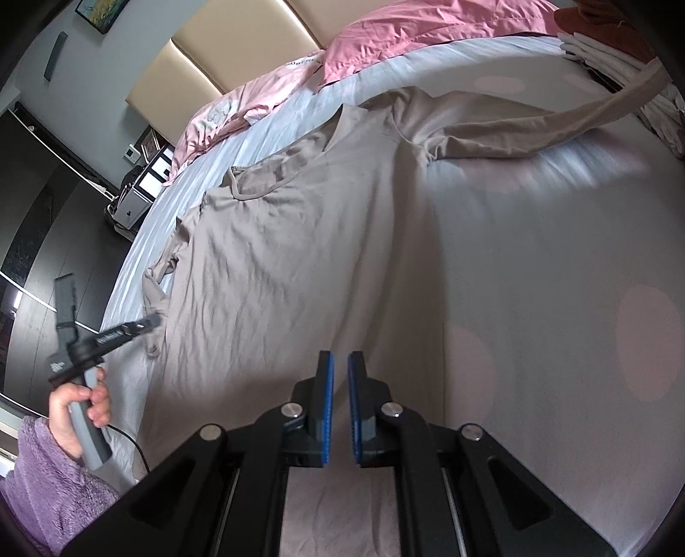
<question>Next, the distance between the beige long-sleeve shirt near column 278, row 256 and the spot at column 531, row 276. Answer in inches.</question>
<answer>Close to 8.4 in.</answer>
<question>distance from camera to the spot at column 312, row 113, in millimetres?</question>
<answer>407 mm.</answer>
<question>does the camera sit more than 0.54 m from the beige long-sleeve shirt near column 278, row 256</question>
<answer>No.</answer>
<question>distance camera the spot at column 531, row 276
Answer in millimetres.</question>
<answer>The depth is 128 mm.</answer>
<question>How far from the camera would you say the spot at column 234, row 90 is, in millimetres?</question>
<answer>About 760 mm from the camera.</answer>
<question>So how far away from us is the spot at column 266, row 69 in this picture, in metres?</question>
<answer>Looks like 0.738 m.</answer>
